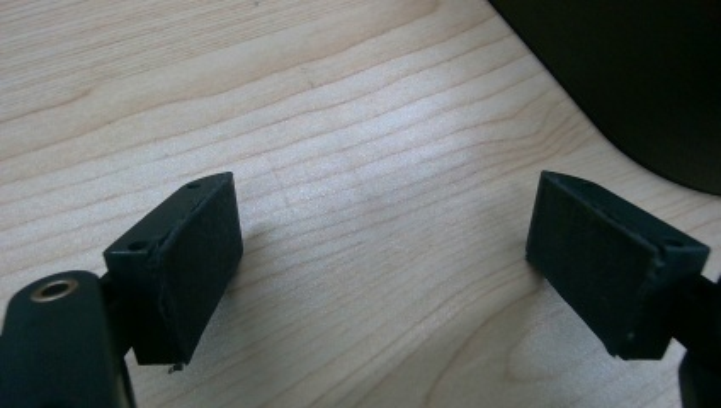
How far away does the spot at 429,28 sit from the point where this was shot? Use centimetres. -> 13.6 cm.
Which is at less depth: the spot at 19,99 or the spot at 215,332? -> The spot at 215,332.
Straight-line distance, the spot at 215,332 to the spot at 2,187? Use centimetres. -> 7.9 cm.
